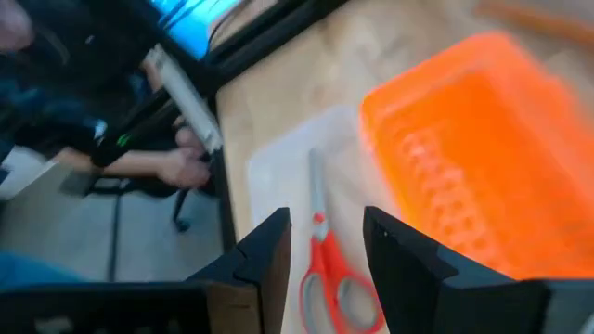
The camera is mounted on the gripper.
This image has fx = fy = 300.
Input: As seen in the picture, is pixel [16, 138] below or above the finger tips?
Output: above
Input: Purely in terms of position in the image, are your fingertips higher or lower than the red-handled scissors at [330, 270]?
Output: higher
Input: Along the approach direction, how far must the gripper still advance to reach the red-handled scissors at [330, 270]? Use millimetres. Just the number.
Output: 130
